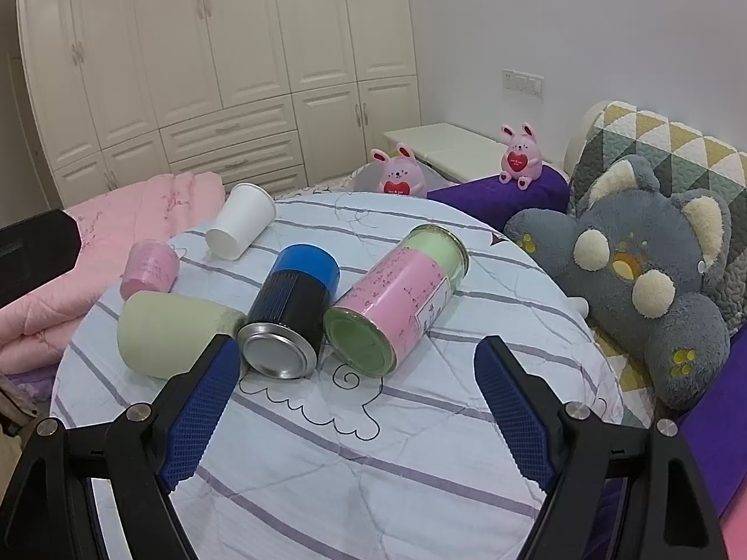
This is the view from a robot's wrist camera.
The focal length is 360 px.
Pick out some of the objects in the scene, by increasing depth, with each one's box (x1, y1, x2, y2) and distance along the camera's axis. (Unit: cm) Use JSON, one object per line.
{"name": "pink cylindrical can", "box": [324, 225, 468, 377], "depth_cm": 23.0}
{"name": "black blue can", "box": [238, 245, 340, 379], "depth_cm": 24.1}
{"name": "light green cup", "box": [117, 291, 245, 380], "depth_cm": 24.1}
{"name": "pink cup", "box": [120, 240, 180, 301], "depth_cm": 35.5}
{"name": "white paper cup", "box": [206, 183, 276, 261], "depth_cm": 43.4}
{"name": "pink rabbit figurine", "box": [371, 144, 426, 196], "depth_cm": 73.9}
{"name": "pink rabbit figurine", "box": [500, 123, 542, 191], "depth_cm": 81.2}

